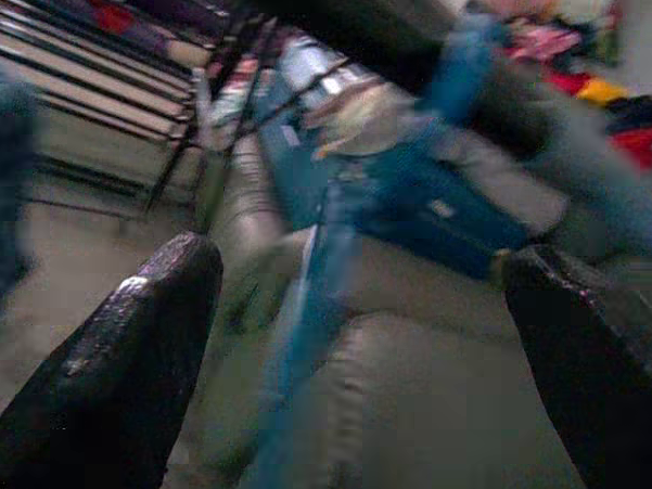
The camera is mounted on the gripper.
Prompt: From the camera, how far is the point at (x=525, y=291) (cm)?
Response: 9.0 centimetres

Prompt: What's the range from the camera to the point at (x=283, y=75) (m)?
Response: 0.943 metres

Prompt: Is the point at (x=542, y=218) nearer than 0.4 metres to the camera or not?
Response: no

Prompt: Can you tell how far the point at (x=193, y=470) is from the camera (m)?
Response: 0.802 metres

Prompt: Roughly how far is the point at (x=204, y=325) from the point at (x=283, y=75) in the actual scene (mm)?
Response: 940 millimetres

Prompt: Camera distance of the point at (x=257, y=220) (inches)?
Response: 30.5 inches

